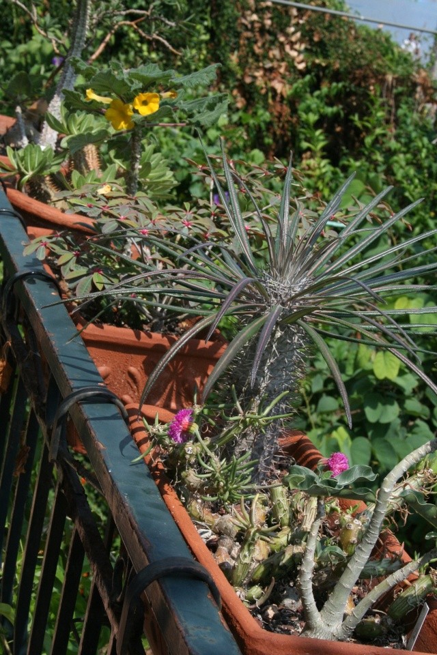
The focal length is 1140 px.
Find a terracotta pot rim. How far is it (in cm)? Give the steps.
Location: (146, 339)
Opposite edges: (76, 327), (225, 348)
Apparent size = √((225 - 76)² + (348 - 327)²) = 150 px
True size ≈ 19.7 cm
Distance from the camera = focal length · true size / apparent size = 1140 · 19.7 / 150 = 149.7 cm
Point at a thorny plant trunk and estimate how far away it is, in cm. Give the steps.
Location: (269, 388)
Opposite edges: (254, 481), (289, 325)
Apparent size = √((289 - 254)² + (481 - 325)²) = 160 px
True size ≈ 17.9 cm
Distance from the camera = focal length · true size / apparent size = 1140 · 17.9 / 160 = 127.5 cm
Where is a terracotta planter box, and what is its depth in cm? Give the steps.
Location: (141, 360)
Opposite edges: (88, 351), (207, 375)
Apparent size = √((207 - 88)² + (375 - 351)²) = 121 px
True size ≈ 16.0 cm
Distance from the camera = focal length · true size / apparent size = 1140 · 16.0 / 121 = 150.7 cm
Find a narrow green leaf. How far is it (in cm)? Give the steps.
Location: (331, 366)
Opposite edges: (304, 321), (351, 424)
Apparent size = √((351 - 304)² + (424 - 321)²) = 113 px
True size ≈ 11.7 cm
Distance from the camera = focal length · true size / apparent size = 1140 · 11.7 / 113 = 118.0 cm
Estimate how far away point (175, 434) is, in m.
1.21
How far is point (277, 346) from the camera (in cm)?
126.5
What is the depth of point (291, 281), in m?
1.30
